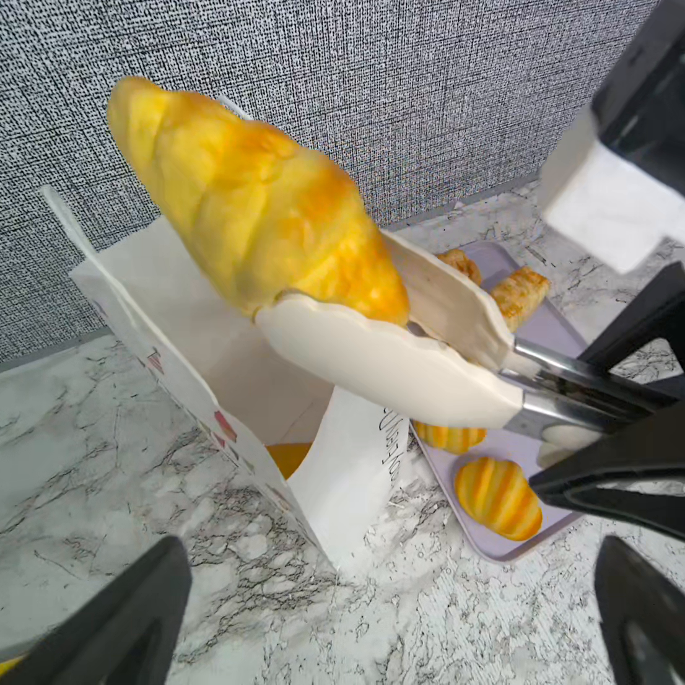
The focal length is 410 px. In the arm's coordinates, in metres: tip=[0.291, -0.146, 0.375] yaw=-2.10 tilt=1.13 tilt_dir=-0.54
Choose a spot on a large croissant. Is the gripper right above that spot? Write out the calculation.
Large croissant: pixel (263, 206)
Where the gripper would land: (376, 643)
Gap right in the image ≈ -0.037 m
Gap up in the image ≈ 0.086 m
Image right, in the arm's axes = (cos(yaw), sin(yaw)) = (cos(-2.10), sin(-2.10)) = (-0.505, -0.863)
Image up, in the arm's axes = (-sin(yaw), cos(yaw)) = (0.863, -0.505)
Move = gap right × image right + gap up × image up = -0.037 × (-0.505, -0.863) + 0.086 × (0.863, -0.505) = (0.093, -0.011) m
Target = tip + move = (0.291, -0.146) + (0.093, -0.011) = (0.384, -0.157) m
Length of the move = √(0.093² + (-0.011)²) = 0.094 m
Lined up (within 0.02 m)? 0.094 ≥ 0.02, so no
